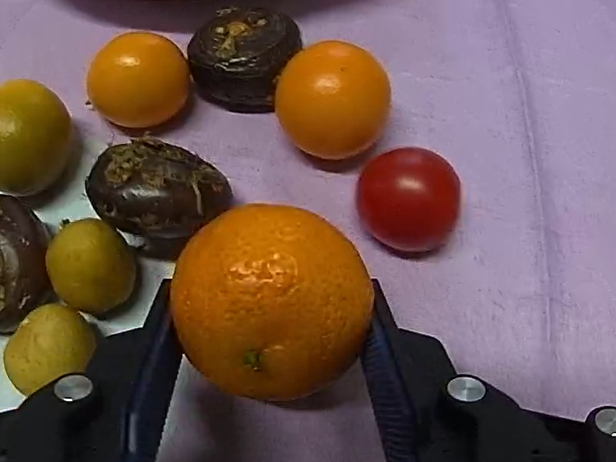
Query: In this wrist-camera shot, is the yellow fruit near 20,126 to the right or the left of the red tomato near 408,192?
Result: left
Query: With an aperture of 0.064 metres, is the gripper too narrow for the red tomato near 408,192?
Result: no
